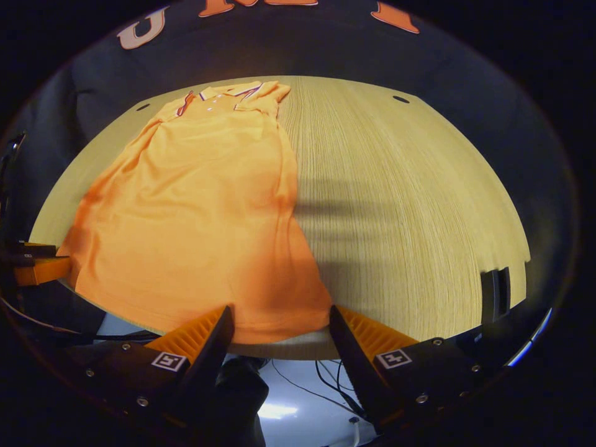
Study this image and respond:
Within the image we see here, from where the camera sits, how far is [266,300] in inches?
5.47

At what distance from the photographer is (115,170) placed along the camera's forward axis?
20.4 centimetres

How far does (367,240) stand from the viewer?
17.3 cm

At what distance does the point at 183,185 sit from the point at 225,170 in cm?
5.2

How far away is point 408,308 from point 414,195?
5.68 inches

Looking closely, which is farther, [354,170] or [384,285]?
[354,170]

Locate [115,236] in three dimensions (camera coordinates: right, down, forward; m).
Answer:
(-0.202, 0.015, 0.152)

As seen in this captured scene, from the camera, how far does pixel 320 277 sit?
153 mm

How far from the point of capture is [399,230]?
0.181 metres

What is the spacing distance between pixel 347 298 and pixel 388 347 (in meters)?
0.066

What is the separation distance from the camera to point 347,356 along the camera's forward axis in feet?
0.305

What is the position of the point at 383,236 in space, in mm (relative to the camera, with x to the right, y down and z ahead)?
(81, 14, 176)

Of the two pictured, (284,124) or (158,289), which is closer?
(158,289)

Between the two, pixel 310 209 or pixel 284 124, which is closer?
pixel 310 209

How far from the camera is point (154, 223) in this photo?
0.166 meters

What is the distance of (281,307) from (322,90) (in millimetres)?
518

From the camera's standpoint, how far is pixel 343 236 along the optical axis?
174 millimetres
